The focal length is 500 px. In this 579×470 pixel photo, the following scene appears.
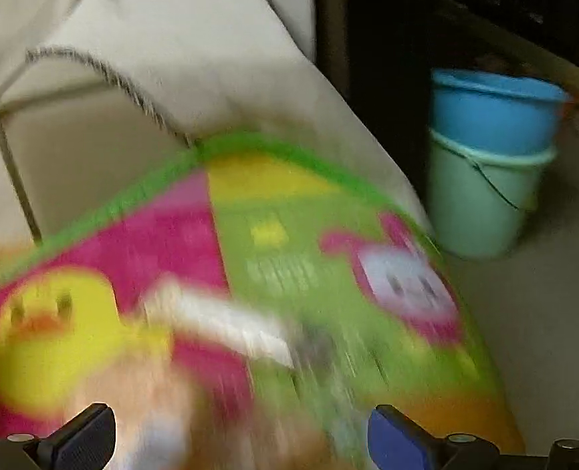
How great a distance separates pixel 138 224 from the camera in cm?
35.6

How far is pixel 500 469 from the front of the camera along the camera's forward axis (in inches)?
3.17

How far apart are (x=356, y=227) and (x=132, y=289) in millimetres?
164

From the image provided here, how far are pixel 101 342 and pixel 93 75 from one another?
19.0 cm

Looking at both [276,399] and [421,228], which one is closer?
[276,399]

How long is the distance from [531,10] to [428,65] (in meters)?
2.074

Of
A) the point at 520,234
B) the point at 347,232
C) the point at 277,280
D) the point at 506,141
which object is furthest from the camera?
the point at 520,234

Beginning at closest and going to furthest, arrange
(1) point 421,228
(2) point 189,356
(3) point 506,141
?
(2) point 189,356 → (1) point 421,228 → (3) point 506,141

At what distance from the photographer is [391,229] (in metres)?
0.373

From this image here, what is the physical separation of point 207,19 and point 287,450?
352 mm

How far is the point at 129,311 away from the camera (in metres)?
0.292

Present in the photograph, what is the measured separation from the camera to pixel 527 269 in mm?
1152

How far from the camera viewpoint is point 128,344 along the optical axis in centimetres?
27.0

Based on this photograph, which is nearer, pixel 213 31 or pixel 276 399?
pixel 276 399

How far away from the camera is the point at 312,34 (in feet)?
2.194

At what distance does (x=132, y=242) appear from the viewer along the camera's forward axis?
344 millimetres

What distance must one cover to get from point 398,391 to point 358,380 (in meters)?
0.022

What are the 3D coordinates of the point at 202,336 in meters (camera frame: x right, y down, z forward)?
(-0.047, 0.054, 0.260)

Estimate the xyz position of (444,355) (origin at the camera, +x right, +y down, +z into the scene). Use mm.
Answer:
(91, 68, 275)

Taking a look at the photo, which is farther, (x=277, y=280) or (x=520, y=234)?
(x=520, y=234)

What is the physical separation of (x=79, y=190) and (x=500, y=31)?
288.9 cm

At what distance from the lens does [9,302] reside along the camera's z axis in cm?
29.8

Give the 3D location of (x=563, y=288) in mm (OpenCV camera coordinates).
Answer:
(679, 111, 1097)
